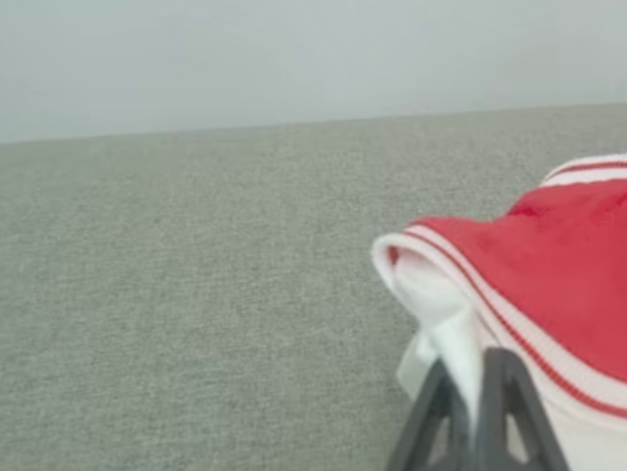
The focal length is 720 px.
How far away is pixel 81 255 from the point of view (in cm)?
26.2

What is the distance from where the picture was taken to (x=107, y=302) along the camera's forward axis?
234mm

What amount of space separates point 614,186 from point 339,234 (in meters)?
0.108

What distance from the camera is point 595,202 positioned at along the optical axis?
0.164 metres

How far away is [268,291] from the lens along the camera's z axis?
0.229 meters

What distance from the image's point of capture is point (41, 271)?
0.256 m

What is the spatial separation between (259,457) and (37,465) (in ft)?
0.176

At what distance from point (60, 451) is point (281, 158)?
0.166 metres

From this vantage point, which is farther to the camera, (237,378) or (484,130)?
(484,130)

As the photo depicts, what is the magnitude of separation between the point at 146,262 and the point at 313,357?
7.7 centimetres

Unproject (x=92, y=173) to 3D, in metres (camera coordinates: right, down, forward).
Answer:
(-0.088, -0.024, 0.321)

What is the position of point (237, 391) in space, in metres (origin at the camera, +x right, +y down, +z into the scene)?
(-0.020, 0.042, 0.193)

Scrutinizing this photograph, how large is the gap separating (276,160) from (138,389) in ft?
0.463

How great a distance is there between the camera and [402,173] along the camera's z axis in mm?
293

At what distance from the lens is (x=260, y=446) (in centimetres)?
17.7

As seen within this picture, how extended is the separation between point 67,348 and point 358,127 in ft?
0.578

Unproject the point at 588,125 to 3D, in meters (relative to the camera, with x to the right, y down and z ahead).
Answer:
(0.128, -0.053, 0.327)

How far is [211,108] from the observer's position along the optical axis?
52.6 cm

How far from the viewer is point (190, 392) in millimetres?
196

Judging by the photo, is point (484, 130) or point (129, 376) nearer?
point (129, 376)
